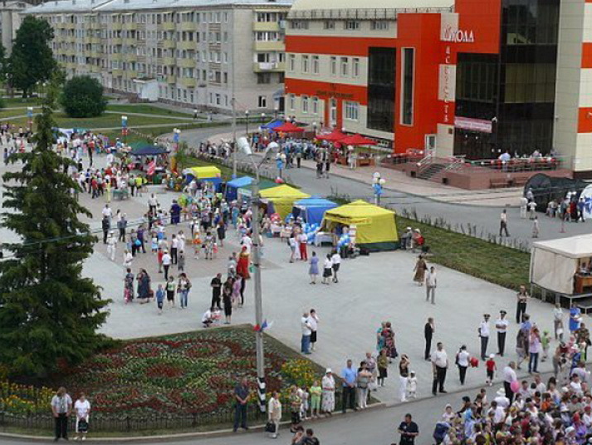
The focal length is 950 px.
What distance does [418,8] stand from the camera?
69.1 metres

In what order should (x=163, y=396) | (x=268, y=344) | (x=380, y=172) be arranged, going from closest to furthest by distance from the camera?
(x=163, y=396) < (x=268, y=344) < (x=380, y=172)

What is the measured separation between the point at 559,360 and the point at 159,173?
123 feet

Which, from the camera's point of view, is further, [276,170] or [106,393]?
[276,170]

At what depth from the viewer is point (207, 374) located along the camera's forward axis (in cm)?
2480

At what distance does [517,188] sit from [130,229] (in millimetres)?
24157

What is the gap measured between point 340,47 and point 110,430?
2372 inches

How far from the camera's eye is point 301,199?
44.1 meters

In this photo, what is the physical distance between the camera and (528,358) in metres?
26.1

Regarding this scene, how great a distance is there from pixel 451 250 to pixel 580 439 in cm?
2109

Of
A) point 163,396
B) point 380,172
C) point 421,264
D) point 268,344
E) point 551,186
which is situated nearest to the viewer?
point 163,396

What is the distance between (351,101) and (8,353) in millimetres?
56104

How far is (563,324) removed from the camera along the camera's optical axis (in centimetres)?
2901

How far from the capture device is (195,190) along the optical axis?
51587 millimetres

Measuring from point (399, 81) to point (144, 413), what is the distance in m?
47.0

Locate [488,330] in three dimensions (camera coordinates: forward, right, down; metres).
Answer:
(26.93, 5.41, 3.03)

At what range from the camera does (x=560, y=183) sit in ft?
158

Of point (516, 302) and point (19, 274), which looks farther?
point (516, 302)

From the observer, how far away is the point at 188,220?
151ft

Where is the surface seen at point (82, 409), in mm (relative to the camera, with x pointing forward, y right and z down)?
(21060, -4740, 4150)

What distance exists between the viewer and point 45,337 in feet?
76.7

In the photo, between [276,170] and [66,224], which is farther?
[276,170]

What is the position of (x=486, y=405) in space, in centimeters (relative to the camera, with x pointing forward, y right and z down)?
(2118, 422, 404)
